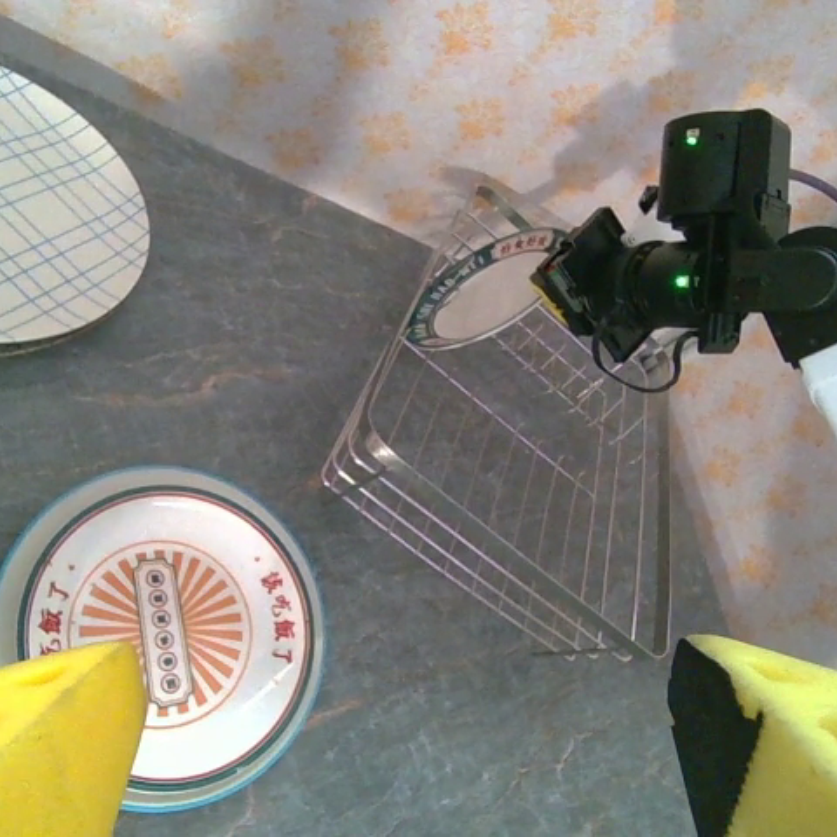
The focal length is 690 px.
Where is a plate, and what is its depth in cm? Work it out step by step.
Location: (163, 558)
Edge pixels: (50, 505), (283, 751)
Apparent span = √((283 - 50)² + (751 - 505)²) = 339 px
Real span ≈ 20.1 cm
Depth = focal length × real span / apparent span = 690 × 20.1 / 339 = 40.9 cm
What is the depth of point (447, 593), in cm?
57.9
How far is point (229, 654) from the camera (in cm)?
43.1
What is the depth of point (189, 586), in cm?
43.6
